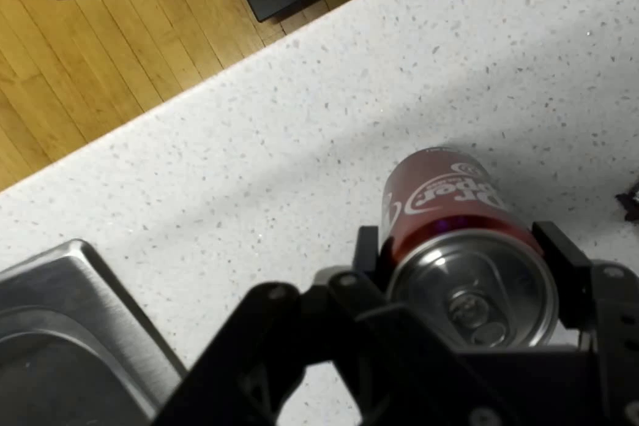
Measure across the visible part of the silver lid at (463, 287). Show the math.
True size ≈ 5.2 cm
Edge pixels: (388, 287), (555, 287)
Size in the image = 555 - 388 = 167 px
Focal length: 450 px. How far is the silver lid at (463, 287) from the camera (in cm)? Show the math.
Distance = focal length * true size / size in the image = 450 * 5.2 / 167 = 14.0 cm
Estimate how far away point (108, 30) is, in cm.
106.7
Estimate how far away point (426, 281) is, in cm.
13.9
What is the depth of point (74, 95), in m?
1.112
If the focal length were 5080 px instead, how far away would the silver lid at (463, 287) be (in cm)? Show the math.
Distance = focal length * true size / size in the image = 5080 * 5.2 / 167 = 158.2 cm
